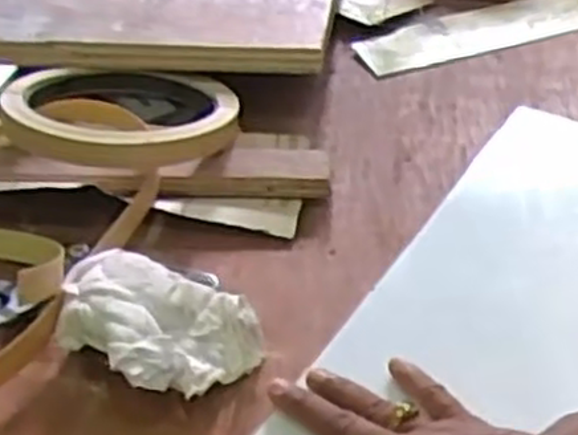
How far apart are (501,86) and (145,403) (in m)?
0.48

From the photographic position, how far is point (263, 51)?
81.9 cm

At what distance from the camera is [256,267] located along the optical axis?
2.256 ft

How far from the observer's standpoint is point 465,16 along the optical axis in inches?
39.27

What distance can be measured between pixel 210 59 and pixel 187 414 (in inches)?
14.16

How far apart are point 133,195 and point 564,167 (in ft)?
1.12

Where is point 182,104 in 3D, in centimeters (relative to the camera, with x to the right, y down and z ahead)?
(-9.6, -10.3, 85.1)

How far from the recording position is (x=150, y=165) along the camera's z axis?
72.1cm

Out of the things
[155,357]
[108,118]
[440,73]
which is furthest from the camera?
[440,73]

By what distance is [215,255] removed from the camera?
0.70 m

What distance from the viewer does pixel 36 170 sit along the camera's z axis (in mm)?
759

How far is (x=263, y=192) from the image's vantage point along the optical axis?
737mm

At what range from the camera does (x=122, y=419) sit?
1.898 ft

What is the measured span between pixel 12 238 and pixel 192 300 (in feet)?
0.55

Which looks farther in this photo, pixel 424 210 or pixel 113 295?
pixel 424 210

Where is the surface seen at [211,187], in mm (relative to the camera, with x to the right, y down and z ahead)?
(-60, -23, 735)

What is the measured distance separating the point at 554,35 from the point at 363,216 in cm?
37.4

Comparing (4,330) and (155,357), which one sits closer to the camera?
(155,357)

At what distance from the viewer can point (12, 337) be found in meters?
0.63

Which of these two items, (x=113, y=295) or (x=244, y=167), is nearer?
(x=113, y=295)

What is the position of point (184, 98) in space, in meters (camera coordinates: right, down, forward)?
(-0.094, -0.107, 0.850)

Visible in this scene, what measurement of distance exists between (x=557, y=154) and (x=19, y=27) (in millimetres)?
501

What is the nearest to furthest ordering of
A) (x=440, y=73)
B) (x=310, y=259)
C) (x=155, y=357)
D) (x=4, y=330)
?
(x=155, y=357)
(x=4, y=330)
(x=310, y=259)
(x=440, y=73)
